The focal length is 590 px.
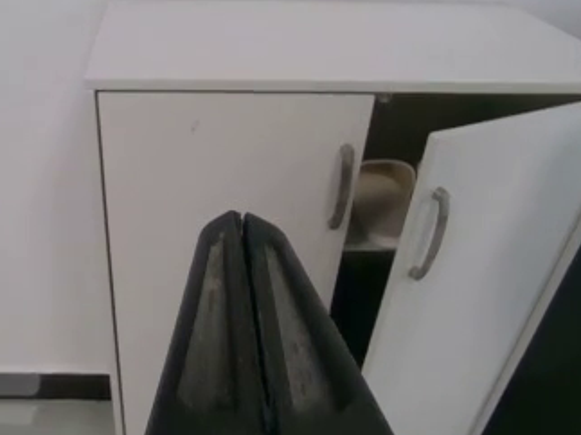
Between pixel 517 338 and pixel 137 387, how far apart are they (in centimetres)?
50.8

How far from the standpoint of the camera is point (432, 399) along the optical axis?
839 millimetres

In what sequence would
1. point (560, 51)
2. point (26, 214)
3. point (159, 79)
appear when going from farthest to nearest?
point (26, 214) → point (560, 51) → point (159, 79)

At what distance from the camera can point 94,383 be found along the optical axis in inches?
42.30

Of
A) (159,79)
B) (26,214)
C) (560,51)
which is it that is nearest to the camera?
(159,79)

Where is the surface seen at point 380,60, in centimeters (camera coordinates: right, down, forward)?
(8.2, -14.9, 59.4)

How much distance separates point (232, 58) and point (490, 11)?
1.266 ft

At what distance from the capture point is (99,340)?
103.1 cm

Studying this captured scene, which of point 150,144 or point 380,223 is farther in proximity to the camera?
point 380,223

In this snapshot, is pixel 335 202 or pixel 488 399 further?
pixel 488 399

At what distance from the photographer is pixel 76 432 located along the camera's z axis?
1.030m

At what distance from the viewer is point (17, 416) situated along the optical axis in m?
1.032

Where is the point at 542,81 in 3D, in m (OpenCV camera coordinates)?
(0.223, -0.121, 0.583)

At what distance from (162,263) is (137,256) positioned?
29 millimetres

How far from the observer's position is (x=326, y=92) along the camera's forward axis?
0.552m

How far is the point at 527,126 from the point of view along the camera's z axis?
608 millimetres

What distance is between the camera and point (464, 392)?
2.784ft

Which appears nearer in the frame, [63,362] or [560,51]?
[560,51]

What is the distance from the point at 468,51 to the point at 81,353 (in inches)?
31.97

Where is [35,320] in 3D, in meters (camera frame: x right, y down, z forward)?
(-0.452, 0.183, 0.981)

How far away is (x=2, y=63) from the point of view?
2.371 feet

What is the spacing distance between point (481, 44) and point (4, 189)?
651mm

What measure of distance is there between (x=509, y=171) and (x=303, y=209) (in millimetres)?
209
